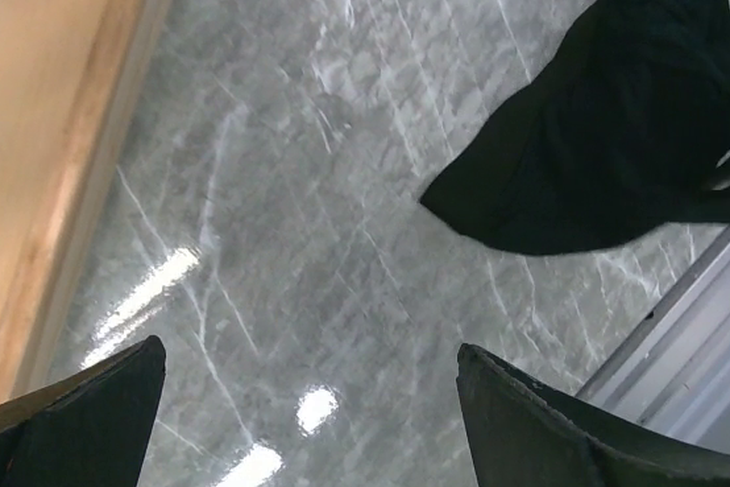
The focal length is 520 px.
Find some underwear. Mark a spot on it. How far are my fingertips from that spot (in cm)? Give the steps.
Where the fingertips would meet: pixel (308, 355), depth ≈ 14.9 cm
Underwear: pixel (594, 147), depth ≈ 36.5 cm
Ahead = object depth − fingertip depth = 36.5 − 14.9 = 21.6 cm
Right of the fingertips ≈ 19.6 cm
Down from the fingertips ≈ -12.2 cm
Straight-line distance = √(ahead² + right² + down²) = √(21.6² + 19.6² + (-12.2)²) = 31.6 cm
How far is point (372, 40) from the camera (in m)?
0.351
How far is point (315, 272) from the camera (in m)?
0.346
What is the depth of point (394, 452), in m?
0.355
